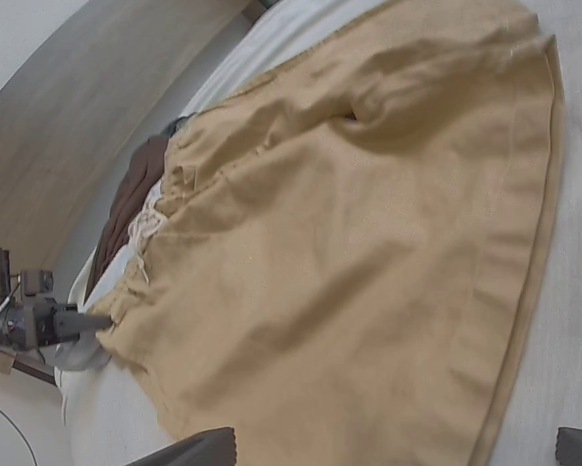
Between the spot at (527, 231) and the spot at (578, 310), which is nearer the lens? the spot at (578, 310)
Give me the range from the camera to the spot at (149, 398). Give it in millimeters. 289 mm
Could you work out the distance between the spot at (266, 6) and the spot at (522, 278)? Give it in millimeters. 1543 mm
